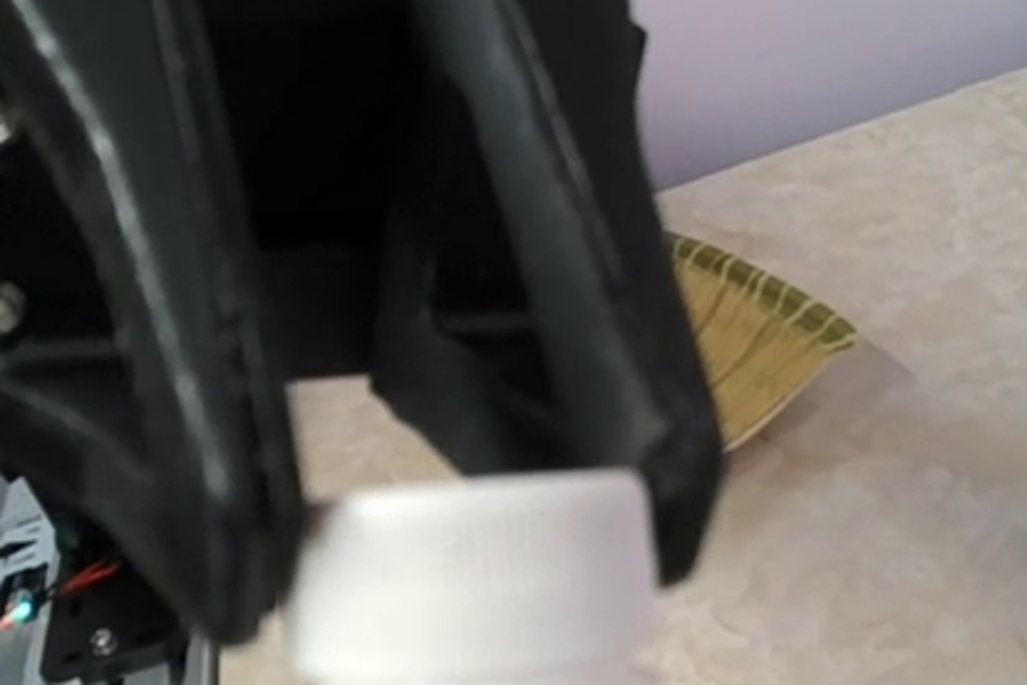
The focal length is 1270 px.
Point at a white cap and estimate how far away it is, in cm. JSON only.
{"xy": [482, 577], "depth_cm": 7.5}
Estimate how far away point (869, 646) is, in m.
0.430
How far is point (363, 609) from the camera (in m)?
0.076
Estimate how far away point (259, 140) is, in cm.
14.6
